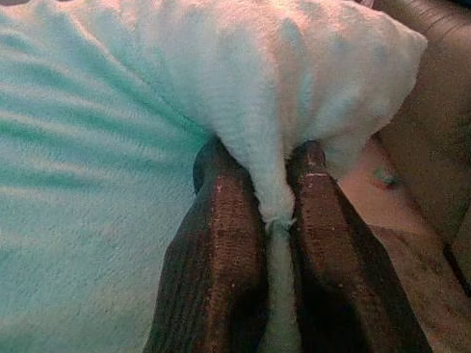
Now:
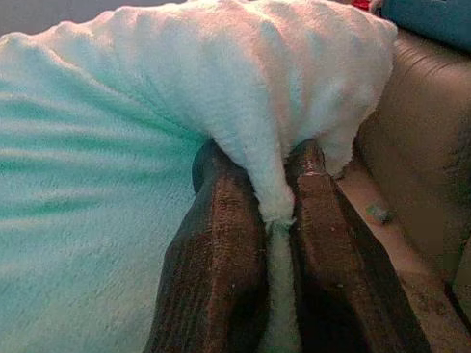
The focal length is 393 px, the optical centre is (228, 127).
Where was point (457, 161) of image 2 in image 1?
[469, 120]
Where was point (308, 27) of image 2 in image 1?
moved
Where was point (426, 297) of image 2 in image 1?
[424, 256]
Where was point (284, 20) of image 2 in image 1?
moved
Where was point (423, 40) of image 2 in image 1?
[445, 1]
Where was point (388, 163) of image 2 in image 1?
[398, 126]
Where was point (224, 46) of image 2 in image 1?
moved
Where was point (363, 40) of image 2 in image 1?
moved
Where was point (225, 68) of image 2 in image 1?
moved
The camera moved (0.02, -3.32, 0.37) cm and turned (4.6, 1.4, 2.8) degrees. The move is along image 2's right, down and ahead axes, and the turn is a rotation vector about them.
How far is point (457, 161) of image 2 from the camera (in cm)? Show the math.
Same point in image 1: (469, 120)
Lens distortion: small
Corrected for the turn = (469, 120) rotated by (-4.6, -1.4, -2.8) degrees = (456, 140)
Disparity in y = 140 − 161 = -21 px
Pixels from centre = 140 − 127 = 13 px
Depth = (focal length × move down − pixels from centre × move ahead) / disparity = (393 × (-3.32) − 13 × 0.37) / (-21) = (-1304.76 − 4.81) / (-21) = -1309.57 / (-21) = 62.4 cm
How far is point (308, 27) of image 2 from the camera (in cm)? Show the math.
Same point in image 1: it moved, so can't triangulate
Depth by eye ≈ 10.7 cm
